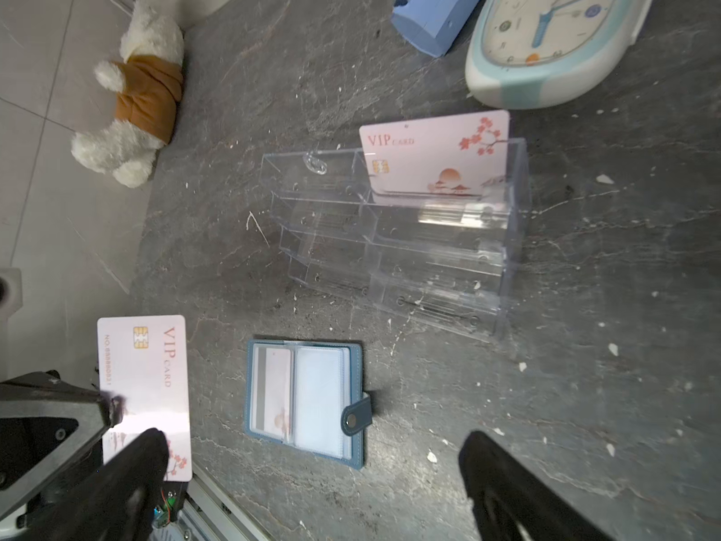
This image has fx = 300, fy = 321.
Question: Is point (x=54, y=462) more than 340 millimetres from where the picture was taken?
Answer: No.

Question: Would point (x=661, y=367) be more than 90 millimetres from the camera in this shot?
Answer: Yes.

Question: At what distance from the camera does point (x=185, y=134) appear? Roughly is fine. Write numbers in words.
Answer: Five hundred forty-two millimetres.

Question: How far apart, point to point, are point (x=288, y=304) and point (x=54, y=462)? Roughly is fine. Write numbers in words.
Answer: Two hundred thirty-two millimetres.

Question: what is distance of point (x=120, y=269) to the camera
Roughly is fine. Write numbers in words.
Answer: Six hundred twenty-five millimetres.

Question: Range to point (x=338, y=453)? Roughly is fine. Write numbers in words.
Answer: Two hundred eighty-four millimetres.

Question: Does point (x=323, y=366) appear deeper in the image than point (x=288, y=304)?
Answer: No.

